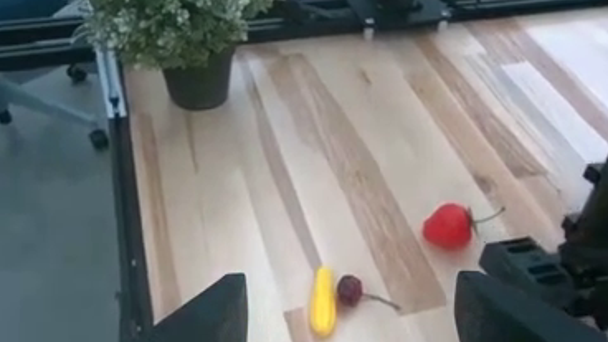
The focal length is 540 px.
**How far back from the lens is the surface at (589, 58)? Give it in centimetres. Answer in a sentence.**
The z-distance from the camera to the surface at (589, 58) is 70.7 cm.

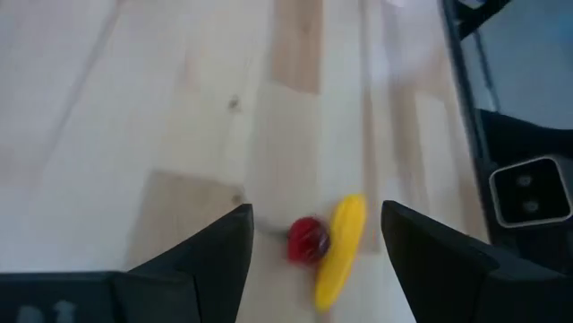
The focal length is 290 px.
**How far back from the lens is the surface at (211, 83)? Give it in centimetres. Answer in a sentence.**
The z-distance from the camera to the surface at (211, 83) is 17.0 cm.

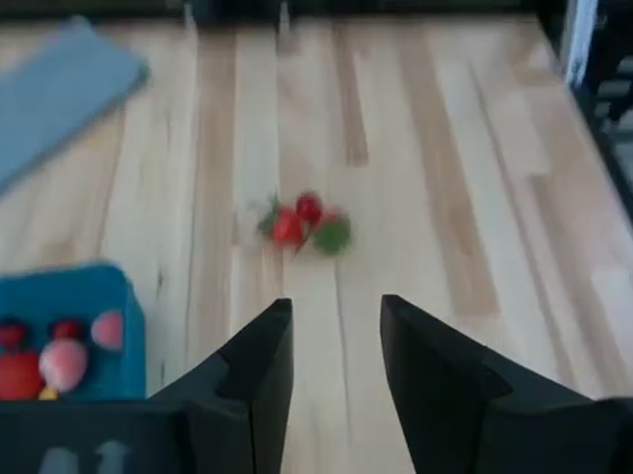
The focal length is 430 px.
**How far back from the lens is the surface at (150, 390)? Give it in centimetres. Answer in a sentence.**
The z-distance from the camera to the surface at (150, 390) is 30.9 cm.

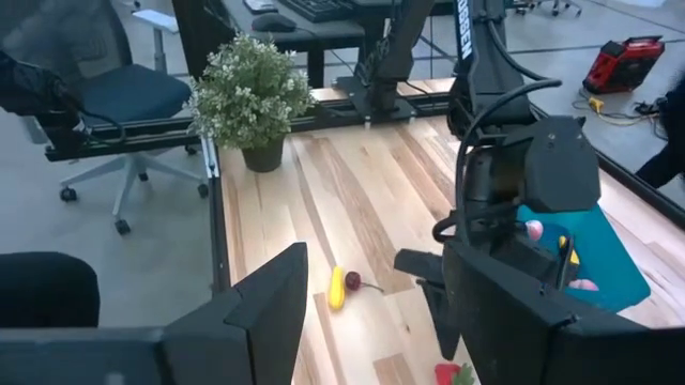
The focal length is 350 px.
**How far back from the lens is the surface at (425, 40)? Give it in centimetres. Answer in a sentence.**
The z-distance from the camera to the surface at (425, 40) is 380.5 cm.

